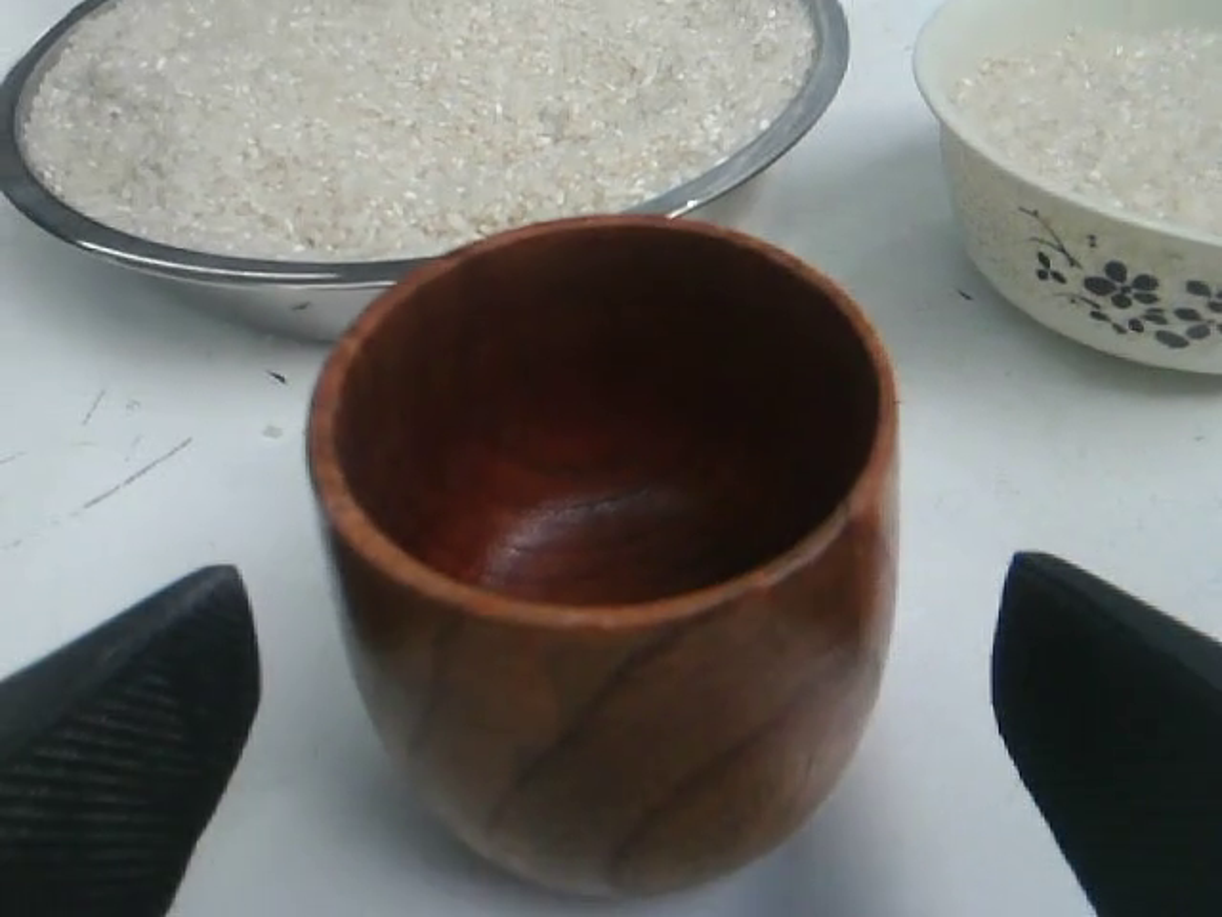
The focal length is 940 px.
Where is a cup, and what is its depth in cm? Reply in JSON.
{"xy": [611, 726], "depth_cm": 9.3}
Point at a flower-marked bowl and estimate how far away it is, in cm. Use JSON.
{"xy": [1070, 258], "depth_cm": 18.4}
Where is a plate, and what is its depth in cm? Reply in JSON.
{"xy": [230, 264], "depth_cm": 20.2}
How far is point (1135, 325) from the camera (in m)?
0.188
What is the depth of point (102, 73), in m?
0.256
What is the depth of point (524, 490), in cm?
15.7
